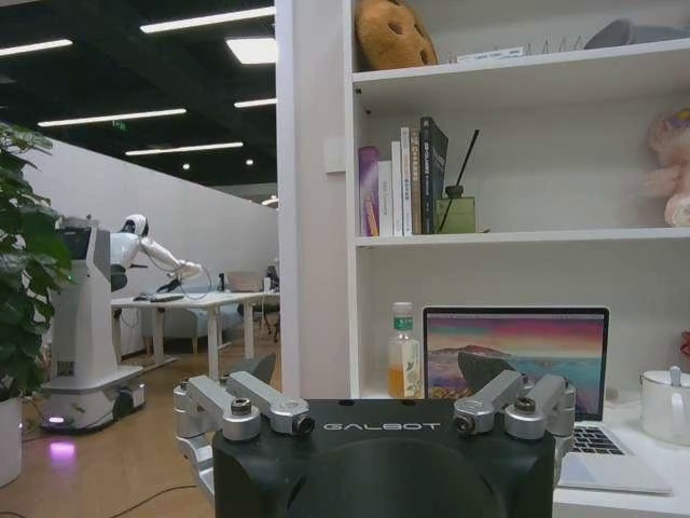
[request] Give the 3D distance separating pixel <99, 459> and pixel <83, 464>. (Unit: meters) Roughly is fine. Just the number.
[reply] 0.07
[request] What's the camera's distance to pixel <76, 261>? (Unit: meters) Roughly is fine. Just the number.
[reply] 2.59
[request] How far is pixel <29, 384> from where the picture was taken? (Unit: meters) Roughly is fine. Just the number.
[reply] 2.08
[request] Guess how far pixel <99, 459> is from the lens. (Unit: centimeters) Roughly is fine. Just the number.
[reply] 224
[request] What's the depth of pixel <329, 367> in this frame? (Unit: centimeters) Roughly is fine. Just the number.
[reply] 116
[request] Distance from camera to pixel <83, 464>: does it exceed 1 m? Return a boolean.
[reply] true
